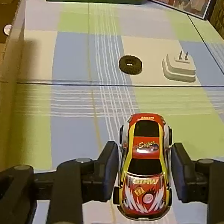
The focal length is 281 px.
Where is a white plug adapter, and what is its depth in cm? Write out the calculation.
Pixel: (179, 69)
Opposite edges: (163, 73), (194, 63)
Apparent span = √((194 - 163)² + (73 - 63)²) = 33 px
Real span ≈ 6.7 cm
Distance = focal length · real span / apparent span = 281 · 6.7 / 33 = 57.1 cm
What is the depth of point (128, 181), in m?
0.134
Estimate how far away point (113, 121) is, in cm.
43.6
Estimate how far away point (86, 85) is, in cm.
48.8
